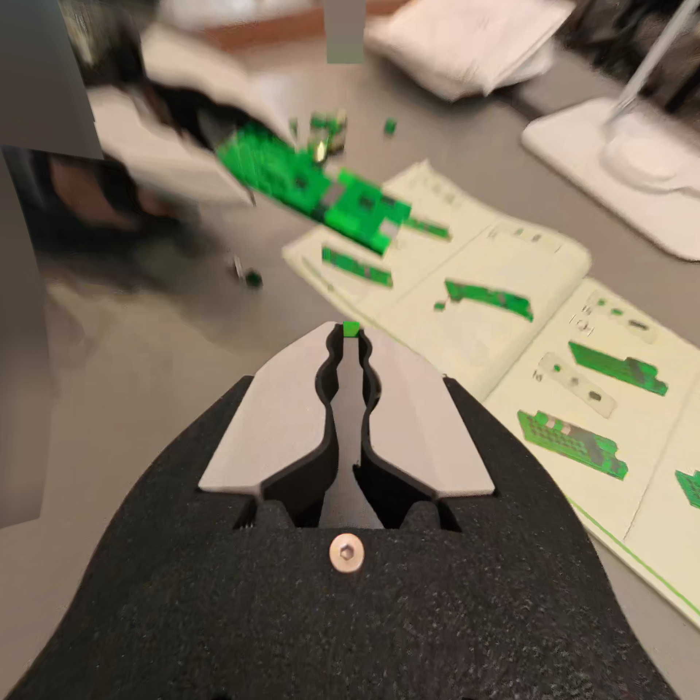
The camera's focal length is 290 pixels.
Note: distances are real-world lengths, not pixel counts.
(1) Say how far the point at (446, 141) is from the point at (404, 489).
Solution: The distance is about 38.1 cm.
(2) Say how far the point at (246, 32) is from the point at (158, 246).
Solution: The distance is about 33.9 cm.
(3) Say how far the point at (160, 385) is from the point at (592, 169).
Solution: The distance is about 45.6 cm.
(4) Along the optical axis, what's the offset from the point at (160, 385) to the point at (246, 32)?
Solution: Looks like 17.5 cm.
(5) Looking at this photo, what's the depth of the point at (343, 435)?
Solution: Somewhere near 18.7 cm.
(6) In this picture, how far from the camera is the point at (592, 169)?
Solution: It's 31.4 cm away.
